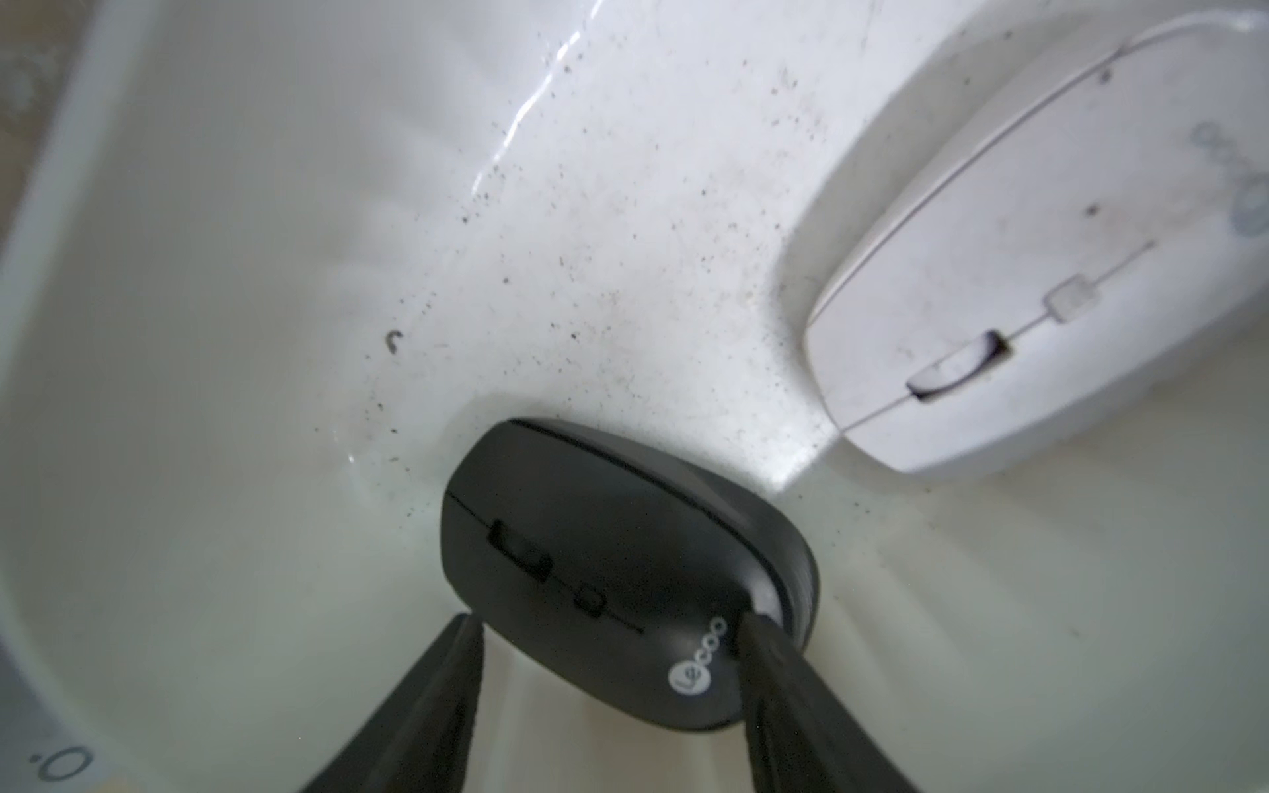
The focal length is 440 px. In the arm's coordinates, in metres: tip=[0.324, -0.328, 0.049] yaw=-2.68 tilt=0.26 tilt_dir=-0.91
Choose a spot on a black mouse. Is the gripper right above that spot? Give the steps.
Black mouse: pixel (610, 554)
Where the gripper would land: (619, 587)
Offset right in the picture: about -0.002 m
Offset up in the picture: about 0.007 m
Picture right, in the arm's axes = (cos(yaw), sin(yaw)) = (cos(-2.68), sin(-2.68)) = (-0.895, -0.445)
Picture up, in the arm's axes = (-sin(yaw), cos(yaw)) = (0.445, -0.895)
Move = offset right * picture right + offset up * picture up = -0.002 * (-0.895, -0.445) + 0.007 * (0.445, -0.895) = (0.005, -0.005) m
Target = tip + move = (0.324, -0.328) + (0.005, -0.005) = (0.329, -0.333) m
Length of the move = sqrt(0.005^2 + (-0.005)^2) = 0.007 m
Lined up (within 0.02 m)? 0.007 < 0.02, so yes
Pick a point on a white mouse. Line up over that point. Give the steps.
White mouse: pixel (1064, 262)
Where the gripper would land: (619, 587)
Offset right in the picture: about 0.080 m
Offset up in the picture: about 0.072 m
Picture right, in the arm's axes = (cos(yaw), sin(yaw)) = (cos(-2.68), sin(-2.68)) = (-0.895, -0.445)
Picture up, in the arm's axes = (-sin(yaw), cos(yaw)) = (0.445, -0.895)
Move = offset right * picture right + offset up * picture up = 0.080 * (-0.895, -0.445) + 0.072 * (0.445, -0.895) = (-0.040, -0.100) m
Target = tip + move = (0.324, -0.328) + (-0.040, -0.100) = (0.284, -0.428) m
Length of the move = sqrt((-0.040)^2 + (-0.100)^2) = 0.108 m
Lined up to begin with (within 0.02 m)? 0.108 >= 0.02, so no
